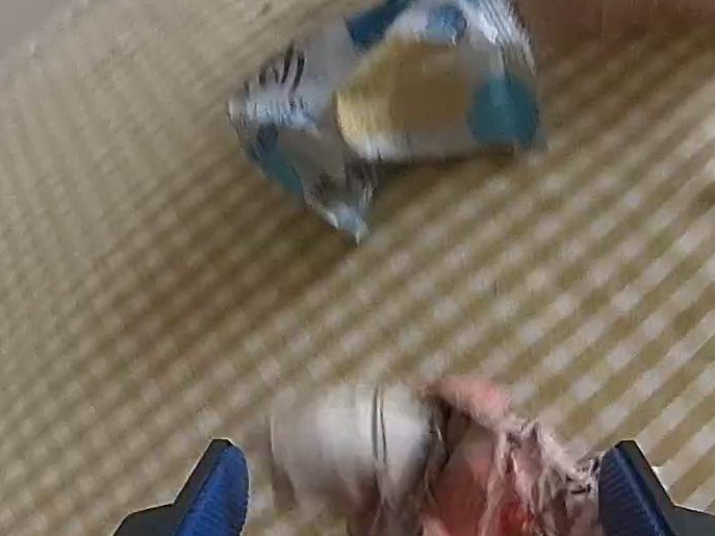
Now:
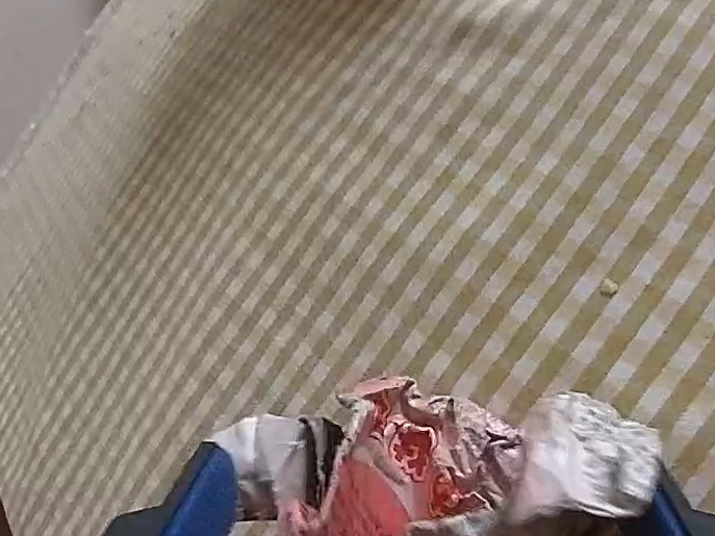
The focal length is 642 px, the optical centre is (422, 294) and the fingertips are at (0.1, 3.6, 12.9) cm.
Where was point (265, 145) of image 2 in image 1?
[423, 231]
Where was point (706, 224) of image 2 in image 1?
out of view
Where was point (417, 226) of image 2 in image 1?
[641, 426]
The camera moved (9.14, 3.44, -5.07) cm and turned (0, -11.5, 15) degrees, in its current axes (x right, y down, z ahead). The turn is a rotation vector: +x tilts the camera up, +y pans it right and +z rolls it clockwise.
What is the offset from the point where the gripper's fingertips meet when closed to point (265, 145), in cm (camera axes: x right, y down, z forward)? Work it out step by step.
Same point in image 1: (423, 231)
Lens distortion: small
Corrected for the turn = (423, 231) rotated by (0, 11.5, -15) degrees = (535, 215)
Disparity in x = 535 - 265 = 270 px
Pixels from centre = 535 - 422 = 113 px
Depth = (focal length · move right - pixels from centre · move ahead) / disparity = (642 · 9.14 - 113 · (-5.07)) / 270 = (5867.88 - (-572.91)) / 270 = 6440.79 / 270 = 23.9 cm
Right of the camera ≈ -6.1 cm
Down from the camera ≈ -5.8 cm
From the fingertips = (right, down, depth) - fingertips = (-6.1, -5.8, 23.9) - (0.1, 3.6, 12.9) = (-6.2, -9.4, 11.0) cm
Between the fingers? no
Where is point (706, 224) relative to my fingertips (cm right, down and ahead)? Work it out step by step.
Same point in image 1: out of view, so can't triangulate
Depth ≈ 14.3 cm
Right of the camera ≈ 6.8 cm
Down from the camera ≈ -1.7 cm
From the fingertips = (right, down, depth) - fingertips = (6.8, -1.7, 14.3) - (0.1, 3.6, 12.9) = (6.7, -5.3, 1.4) cm
Between the fingers? no
